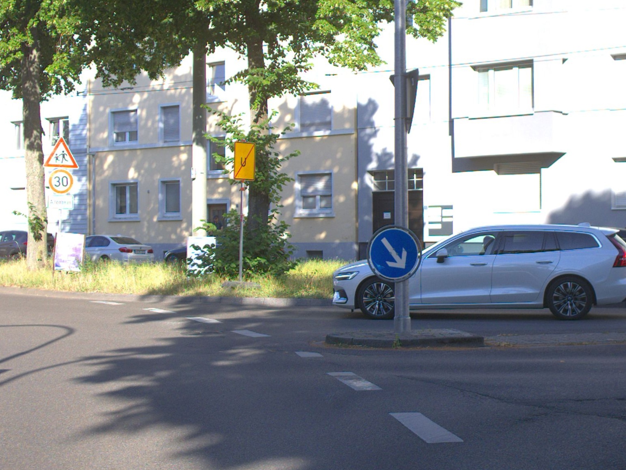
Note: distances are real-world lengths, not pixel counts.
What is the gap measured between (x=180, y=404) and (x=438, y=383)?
259 centimetres

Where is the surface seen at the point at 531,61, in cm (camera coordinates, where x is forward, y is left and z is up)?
(4373, -682, 538)

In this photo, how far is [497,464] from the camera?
856cm

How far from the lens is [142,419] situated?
35.4 feet

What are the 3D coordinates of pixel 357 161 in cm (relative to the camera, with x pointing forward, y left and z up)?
(4937, -156, 255)

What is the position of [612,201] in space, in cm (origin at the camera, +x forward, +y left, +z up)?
(4247, -909, 100)

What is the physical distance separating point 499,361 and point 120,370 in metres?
4.04

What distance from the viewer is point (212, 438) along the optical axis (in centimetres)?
980

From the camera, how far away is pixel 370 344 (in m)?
16.3

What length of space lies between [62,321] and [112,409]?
11.2 meters

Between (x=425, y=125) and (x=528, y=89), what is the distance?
15.0ft

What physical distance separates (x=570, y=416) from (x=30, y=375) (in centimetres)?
584

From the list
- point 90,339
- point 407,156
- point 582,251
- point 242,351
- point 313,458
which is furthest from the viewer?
point 407,156

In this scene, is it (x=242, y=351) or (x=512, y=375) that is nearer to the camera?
(x=512, y=375)

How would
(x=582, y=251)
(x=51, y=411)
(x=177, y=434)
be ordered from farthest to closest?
(x=582, y=251), (x=51, y=411), (x=177, y=434)

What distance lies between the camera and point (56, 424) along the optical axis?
420 inches

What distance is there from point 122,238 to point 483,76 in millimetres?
14930

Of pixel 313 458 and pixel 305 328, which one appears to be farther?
pixel 305 328

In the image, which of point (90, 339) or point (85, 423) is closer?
point (85, 423)

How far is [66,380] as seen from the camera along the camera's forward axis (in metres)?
13.5

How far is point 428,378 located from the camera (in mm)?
13442

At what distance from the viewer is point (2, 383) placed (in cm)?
1331

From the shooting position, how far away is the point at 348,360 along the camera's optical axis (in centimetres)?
1497
